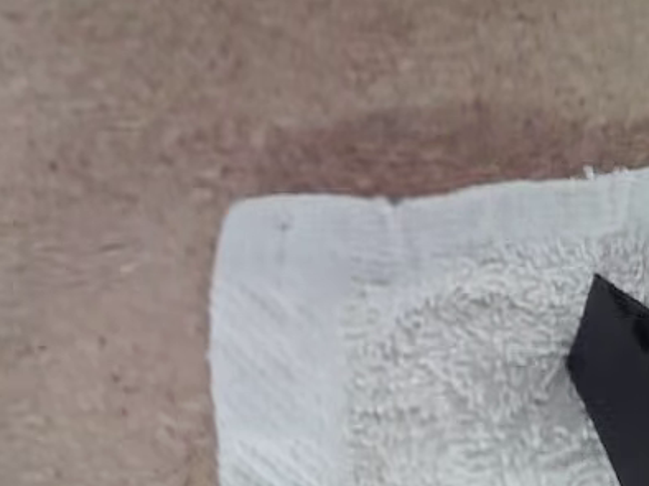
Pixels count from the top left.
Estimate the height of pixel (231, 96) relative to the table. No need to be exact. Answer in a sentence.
Its height is 0 centimetres.

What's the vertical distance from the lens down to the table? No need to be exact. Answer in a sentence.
It's 12 centimetres up.

